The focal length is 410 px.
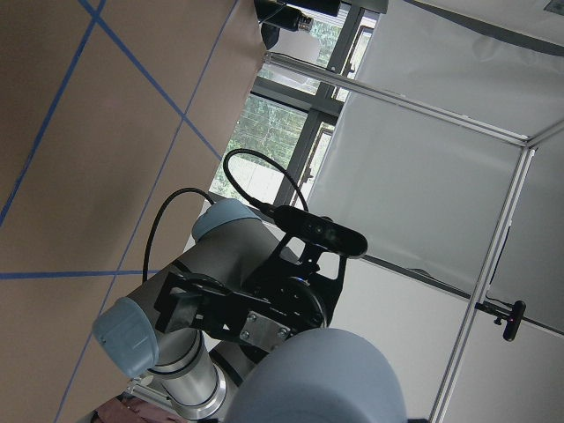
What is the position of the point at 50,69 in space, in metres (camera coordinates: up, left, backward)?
(0.192, 0.309, -0.544)

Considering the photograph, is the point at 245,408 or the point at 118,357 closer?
the point at 245,408

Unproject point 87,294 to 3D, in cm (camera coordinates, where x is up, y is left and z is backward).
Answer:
(-17.1, 40.8, -85.8)

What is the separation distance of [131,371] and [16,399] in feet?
1.753

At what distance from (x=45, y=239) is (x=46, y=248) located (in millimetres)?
19

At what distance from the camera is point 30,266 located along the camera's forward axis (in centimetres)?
65.3

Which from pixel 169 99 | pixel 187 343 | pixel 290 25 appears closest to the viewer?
pixel 187 343

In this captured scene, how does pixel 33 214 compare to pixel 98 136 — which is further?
pixel 98 136

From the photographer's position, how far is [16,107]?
514 millimetres

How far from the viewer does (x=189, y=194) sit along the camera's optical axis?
1.214m

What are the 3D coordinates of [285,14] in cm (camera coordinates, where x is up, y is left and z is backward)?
(62.8, -1.0, -129.1)

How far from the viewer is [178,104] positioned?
0.933 meters

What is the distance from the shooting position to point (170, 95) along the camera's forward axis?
0.882 metres

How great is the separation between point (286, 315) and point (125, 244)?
2.386ft

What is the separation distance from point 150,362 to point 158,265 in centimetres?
82.2

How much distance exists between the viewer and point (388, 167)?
2.583 meters

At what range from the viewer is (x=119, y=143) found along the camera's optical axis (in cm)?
76.3

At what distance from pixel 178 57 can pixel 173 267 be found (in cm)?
57.2

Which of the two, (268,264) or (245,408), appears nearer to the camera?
(245,408)

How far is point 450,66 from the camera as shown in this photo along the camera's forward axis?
8.750ft

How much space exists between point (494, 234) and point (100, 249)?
1.088 metres

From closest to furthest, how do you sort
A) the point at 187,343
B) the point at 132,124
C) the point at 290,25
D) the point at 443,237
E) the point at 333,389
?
the point at 333,389
the point at 187,343
the point at 132,124
the point at 290,25
the point at 443,237

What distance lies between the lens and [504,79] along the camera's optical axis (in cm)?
262.4
